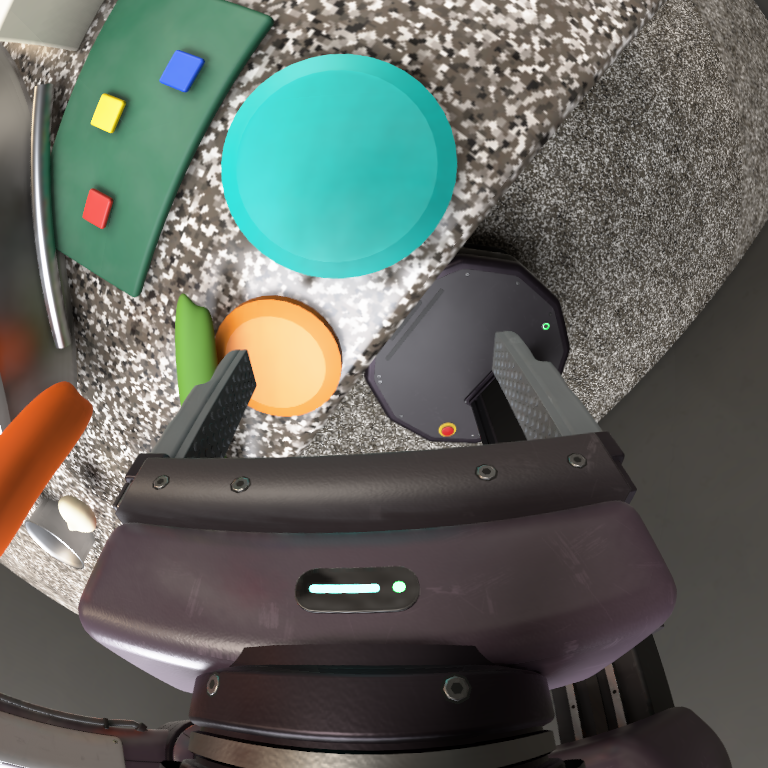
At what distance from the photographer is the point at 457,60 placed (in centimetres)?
14.4

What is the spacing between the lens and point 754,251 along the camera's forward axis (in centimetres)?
82.9

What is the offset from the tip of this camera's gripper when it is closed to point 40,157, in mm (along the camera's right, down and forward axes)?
(-223, -139, -28)

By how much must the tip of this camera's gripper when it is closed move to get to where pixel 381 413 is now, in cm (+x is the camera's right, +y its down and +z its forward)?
(-0.3, 11.3, 111.3)

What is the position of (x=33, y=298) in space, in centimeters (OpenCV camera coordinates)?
(-26.0, -6.3, 18.2)

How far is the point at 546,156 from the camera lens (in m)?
0.807

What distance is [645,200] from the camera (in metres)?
0.839

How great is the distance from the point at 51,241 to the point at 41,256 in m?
0.013

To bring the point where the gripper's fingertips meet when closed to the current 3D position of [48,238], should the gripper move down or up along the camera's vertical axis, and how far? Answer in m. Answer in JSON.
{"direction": "up", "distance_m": 0.091}

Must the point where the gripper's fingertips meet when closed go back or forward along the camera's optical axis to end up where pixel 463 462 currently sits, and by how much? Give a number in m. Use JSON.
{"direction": "back", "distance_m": 0.090}

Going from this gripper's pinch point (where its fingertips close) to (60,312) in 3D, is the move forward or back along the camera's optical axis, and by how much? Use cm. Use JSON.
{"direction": "forward", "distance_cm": 3.8}

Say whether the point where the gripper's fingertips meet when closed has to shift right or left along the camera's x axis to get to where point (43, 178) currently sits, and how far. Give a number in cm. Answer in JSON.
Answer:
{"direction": "left", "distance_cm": 22.4}

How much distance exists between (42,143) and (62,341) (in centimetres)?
15.1

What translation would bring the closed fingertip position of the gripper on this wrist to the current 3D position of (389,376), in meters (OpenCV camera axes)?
(0.019, -0.007, 0.725)

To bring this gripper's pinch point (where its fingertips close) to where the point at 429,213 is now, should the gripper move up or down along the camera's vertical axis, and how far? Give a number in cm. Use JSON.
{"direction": "up", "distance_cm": 8.0}

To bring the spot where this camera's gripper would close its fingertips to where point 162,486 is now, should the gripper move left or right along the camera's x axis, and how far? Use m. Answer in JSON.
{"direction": "left", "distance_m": 0.044}

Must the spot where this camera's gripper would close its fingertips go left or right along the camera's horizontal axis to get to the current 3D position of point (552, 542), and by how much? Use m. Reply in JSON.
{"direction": "right", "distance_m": 0.034}

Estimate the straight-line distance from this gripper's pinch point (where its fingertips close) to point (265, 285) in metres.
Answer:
0.101

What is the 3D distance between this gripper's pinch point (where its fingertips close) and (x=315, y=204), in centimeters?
9.1
